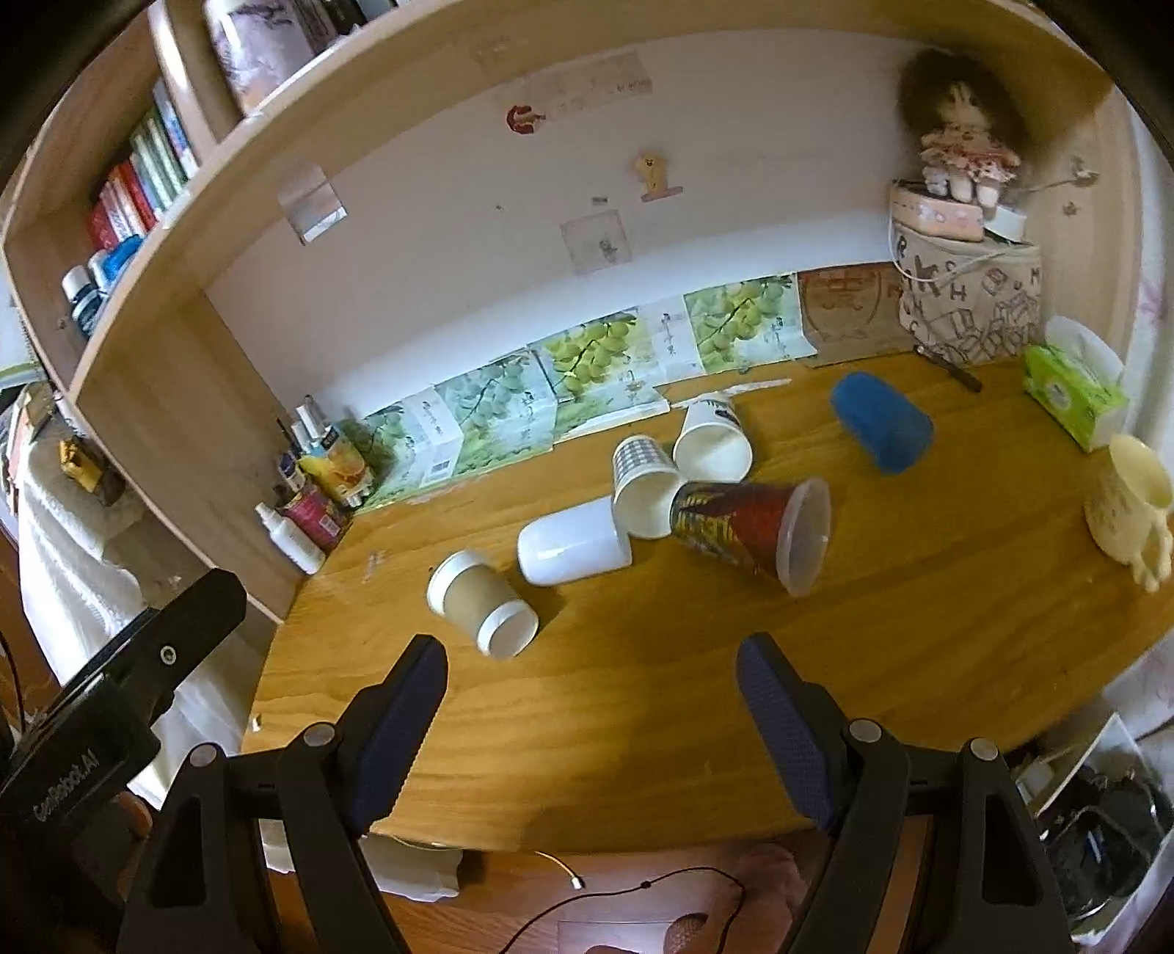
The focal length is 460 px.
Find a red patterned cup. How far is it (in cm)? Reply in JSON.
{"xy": [756, 531], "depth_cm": 30.1}
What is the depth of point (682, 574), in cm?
37.8
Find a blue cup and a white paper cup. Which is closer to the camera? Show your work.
Blue cup: pixel (881, 420), depth ≈ 34.5 cm
White paper cup: pixel (713, 439), depth ≈ 40.3 cm
Depths: 34.5 < 40.3
Answer: blue cup
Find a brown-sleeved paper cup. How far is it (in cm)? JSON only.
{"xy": [480, 601], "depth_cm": 35.9}
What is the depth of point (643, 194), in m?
0.43
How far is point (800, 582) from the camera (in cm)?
31.6
